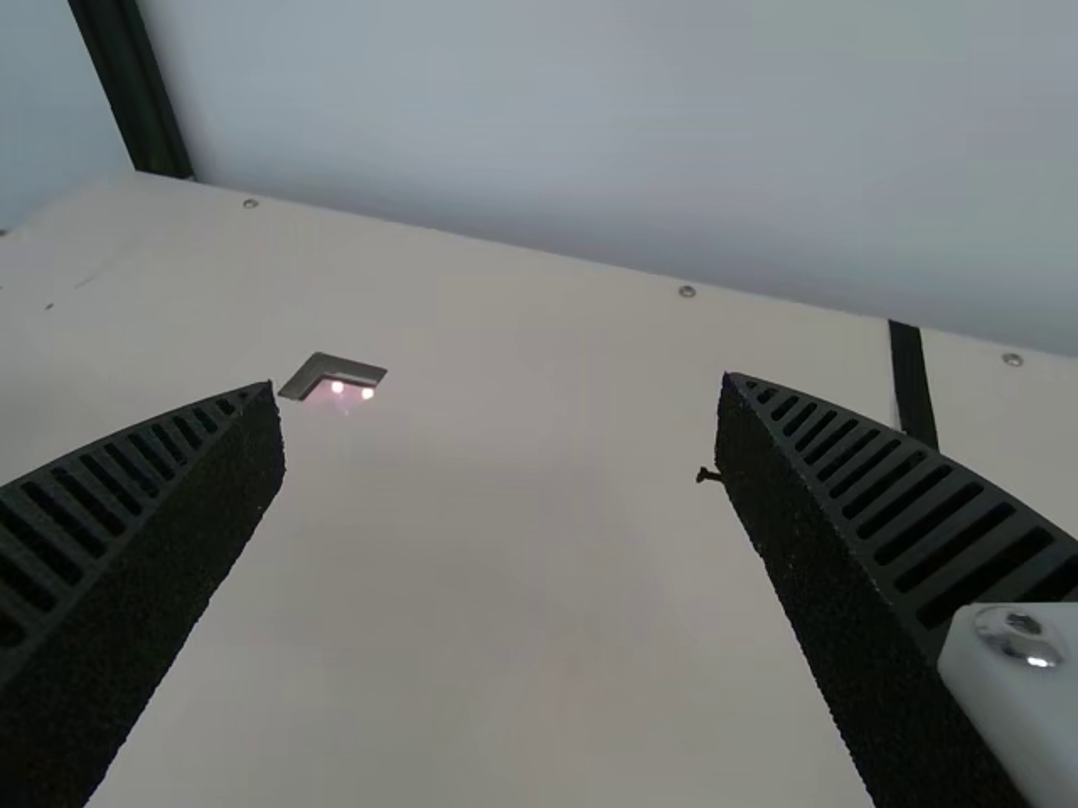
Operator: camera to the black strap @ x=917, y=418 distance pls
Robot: 46.9 centimeters from the camera.
